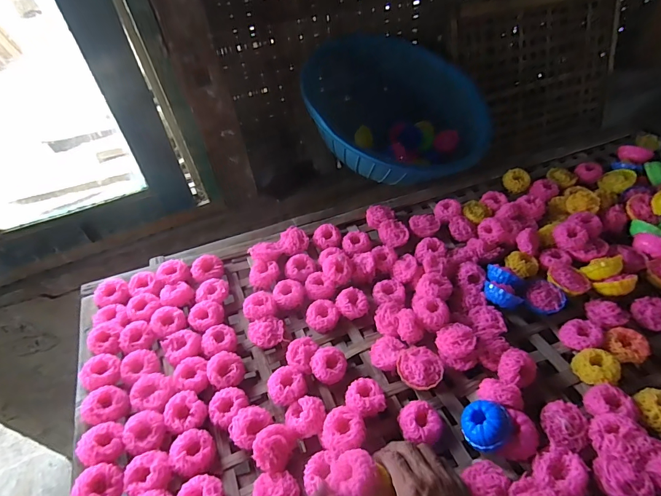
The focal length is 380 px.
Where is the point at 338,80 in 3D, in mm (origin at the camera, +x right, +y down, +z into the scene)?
(20, -418, 955)

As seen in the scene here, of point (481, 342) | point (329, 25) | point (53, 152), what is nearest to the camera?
point (481, 342)

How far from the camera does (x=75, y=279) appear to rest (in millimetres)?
882

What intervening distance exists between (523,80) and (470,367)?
93.0cm

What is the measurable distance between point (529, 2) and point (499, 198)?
0.653 meters

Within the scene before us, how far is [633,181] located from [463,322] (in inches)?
18.56

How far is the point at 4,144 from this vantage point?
5.101 feet

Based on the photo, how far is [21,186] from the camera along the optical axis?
3.939ft

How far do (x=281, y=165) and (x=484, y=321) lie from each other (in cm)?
65.6

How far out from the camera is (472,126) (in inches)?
34.84

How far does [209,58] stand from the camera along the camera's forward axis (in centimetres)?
73.7

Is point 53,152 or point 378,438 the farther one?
point 53,152

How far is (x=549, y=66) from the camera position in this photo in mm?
1108

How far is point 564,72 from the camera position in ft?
3.725

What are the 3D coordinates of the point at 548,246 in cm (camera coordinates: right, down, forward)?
(38.3, -0.3, 65.7)

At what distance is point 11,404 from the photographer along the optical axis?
1017 millimetres

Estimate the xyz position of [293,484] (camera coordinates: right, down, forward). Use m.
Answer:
(-0.044, 0.281, 0.445)

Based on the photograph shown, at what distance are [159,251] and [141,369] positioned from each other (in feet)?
1.450

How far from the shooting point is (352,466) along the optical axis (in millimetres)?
409

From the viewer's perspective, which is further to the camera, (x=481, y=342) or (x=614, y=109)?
(x=614, y=109)

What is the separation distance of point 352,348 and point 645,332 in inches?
16.90

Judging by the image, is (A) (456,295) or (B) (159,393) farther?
(A) (456,295)

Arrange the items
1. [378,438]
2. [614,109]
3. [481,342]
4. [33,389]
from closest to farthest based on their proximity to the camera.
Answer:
1. [378,438]
2. [481,342]
3. [33,389]
4. [614,109]
